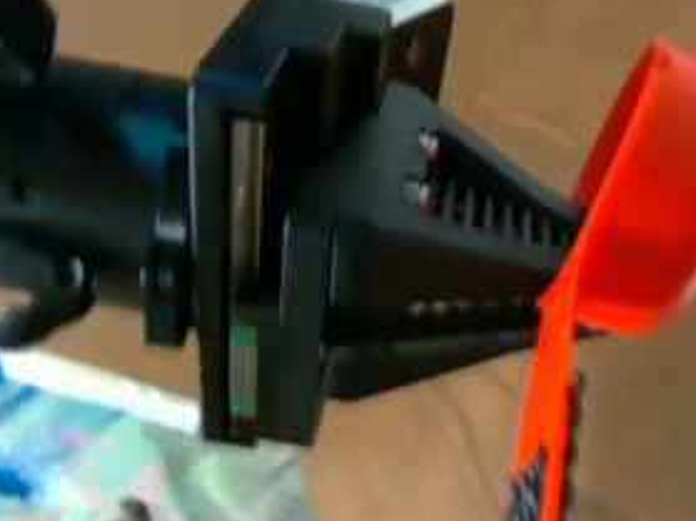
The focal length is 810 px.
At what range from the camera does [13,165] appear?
0.17 m

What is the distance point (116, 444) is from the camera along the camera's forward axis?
0.99 meters

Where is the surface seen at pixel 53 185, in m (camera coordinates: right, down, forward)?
(-0.057, -0.015, 0.174)

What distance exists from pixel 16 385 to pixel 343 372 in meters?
0.86

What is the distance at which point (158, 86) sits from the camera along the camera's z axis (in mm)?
184

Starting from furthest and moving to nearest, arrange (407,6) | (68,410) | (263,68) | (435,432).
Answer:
(68,410) > (435,432) > (407,6) > (263,68)

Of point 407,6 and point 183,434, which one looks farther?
point 183,434

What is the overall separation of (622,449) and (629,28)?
37.3 cm

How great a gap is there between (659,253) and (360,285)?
60mm

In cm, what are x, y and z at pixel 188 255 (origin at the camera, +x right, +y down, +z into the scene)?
(-3.1, -0.1, 17.3)

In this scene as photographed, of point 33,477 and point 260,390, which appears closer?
point 260,390

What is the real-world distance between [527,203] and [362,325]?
0.166 ft

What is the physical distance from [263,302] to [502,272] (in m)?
0.05

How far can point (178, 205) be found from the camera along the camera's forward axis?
0.17 metres

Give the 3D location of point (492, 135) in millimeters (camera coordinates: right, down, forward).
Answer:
(150, -128, 819)

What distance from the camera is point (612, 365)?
1.620ft

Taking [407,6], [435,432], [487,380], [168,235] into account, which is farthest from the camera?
[435,432]

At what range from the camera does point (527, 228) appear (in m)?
0.19

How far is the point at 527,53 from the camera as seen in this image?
2.702ft

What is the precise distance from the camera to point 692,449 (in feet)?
1.32

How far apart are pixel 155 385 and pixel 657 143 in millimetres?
882

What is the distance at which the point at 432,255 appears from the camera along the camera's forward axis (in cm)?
16.3

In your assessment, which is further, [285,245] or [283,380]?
[283,380]
